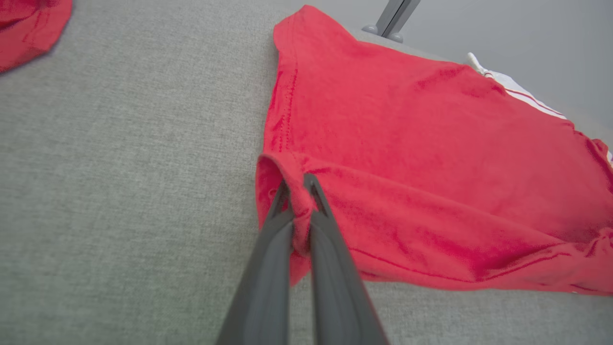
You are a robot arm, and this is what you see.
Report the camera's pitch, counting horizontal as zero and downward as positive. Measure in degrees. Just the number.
59
